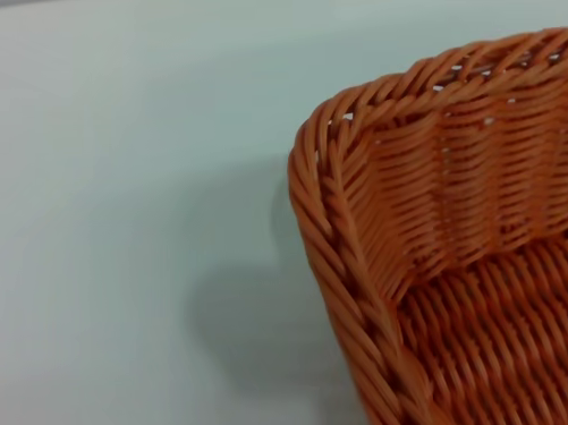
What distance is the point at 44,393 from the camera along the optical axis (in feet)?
0.865

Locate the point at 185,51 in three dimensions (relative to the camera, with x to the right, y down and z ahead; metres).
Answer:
(-0.049, -0.081, 0.349)

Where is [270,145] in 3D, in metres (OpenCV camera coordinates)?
(-0.006, -0.031, 0.320)

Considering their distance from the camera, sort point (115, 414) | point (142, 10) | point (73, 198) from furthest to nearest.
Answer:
1. point (142, 10)
2. point (73, 198)
3. point (115, 414)

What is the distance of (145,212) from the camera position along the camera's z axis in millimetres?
303

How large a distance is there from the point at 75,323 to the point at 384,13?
0.712ft

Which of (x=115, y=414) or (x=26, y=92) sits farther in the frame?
(x=26, y=92)

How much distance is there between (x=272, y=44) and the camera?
350mm

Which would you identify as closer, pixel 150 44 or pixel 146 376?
pixel 146 376

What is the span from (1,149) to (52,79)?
44 millimetres

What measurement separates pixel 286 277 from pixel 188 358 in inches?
2.04

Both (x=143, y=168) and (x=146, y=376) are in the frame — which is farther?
(x=143, y=168)

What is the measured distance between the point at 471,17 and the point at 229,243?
17.5cm

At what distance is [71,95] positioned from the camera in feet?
1.099

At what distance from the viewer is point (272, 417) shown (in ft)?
0.848

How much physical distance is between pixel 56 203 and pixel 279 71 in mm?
123

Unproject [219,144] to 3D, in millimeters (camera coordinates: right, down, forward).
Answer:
(-30, -32, 320)

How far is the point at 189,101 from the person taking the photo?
1.092 ft

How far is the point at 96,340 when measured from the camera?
274 mm

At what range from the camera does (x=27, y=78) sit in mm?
340

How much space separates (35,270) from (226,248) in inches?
3.14

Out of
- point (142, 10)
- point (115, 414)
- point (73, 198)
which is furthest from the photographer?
point (142, 10)

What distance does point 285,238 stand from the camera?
0.971ft
